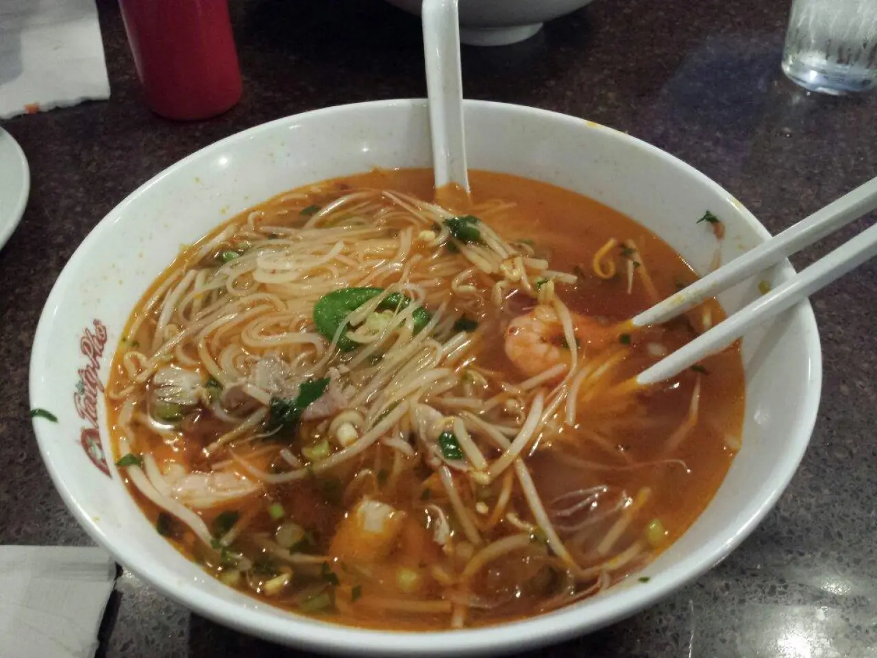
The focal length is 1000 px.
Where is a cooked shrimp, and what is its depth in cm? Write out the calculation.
Position in the image: (550, 338)
Opposite edges: (505, 347), (614, 329)
Size in the image = √((614 - 505)² + (347 - 329)²) = 110 px
True size ≈ 3.3 cm
Distance = focal length · true size / size in the image = 1000 · 3.3 / 110 = 30.0 cm
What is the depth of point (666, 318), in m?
0.293
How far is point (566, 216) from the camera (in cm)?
33.6
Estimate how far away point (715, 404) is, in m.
0.276
